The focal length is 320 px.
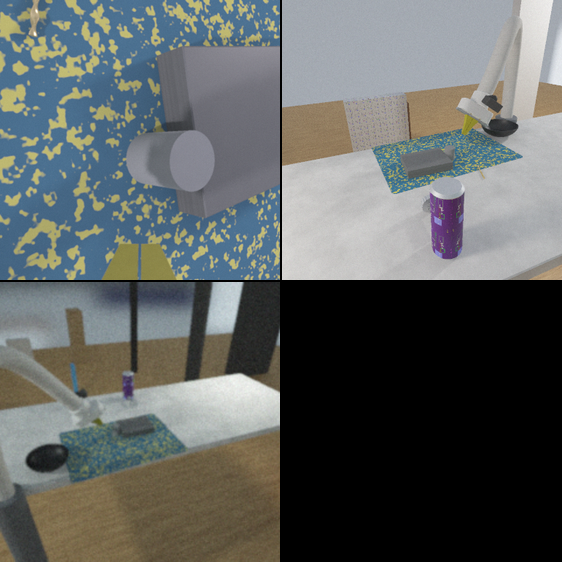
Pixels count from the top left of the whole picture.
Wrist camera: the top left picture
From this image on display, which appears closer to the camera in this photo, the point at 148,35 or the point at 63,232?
the point at 63,232

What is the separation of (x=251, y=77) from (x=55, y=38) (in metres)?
0.126

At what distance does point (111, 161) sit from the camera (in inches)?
6.89

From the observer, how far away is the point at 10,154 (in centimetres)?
14.6

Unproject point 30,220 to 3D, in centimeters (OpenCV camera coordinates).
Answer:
(-5.1, 3.8, 15.1)

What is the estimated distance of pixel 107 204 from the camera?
173 millimetres

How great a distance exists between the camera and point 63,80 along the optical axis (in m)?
0.160

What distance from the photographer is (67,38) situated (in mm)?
162

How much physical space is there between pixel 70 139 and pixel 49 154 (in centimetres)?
1.3

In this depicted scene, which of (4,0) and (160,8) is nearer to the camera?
(4,0)

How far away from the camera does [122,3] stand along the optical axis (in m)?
0.180

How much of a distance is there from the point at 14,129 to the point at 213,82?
0.366 feet

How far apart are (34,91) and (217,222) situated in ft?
0.493

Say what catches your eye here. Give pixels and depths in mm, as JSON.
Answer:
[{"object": "box", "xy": [239, 118], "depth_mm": 199}, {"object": "cylinder", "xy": [171, 160], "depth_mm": 148}]

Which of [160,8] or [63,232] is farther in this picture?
[160,8]

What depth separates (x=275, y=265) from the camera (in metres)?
0.260

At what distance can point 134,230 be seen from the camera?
0.600 feet

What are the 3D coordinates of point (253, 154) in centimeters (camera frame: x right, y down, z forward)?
(7.5, 0.9, 20.6)
